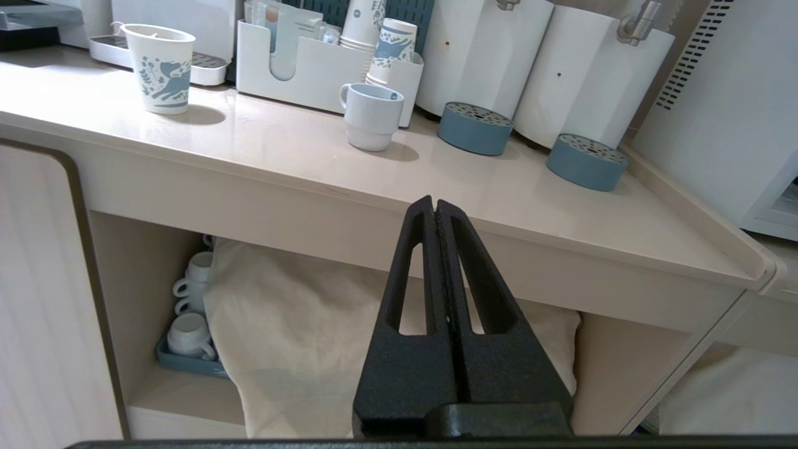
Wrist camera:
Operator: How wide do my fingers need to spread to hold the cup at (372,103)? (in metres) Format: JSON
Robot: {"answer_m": 0.072}
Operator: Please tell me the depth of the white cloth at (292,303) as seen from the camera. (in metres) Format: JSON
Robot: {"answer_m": 0.725}
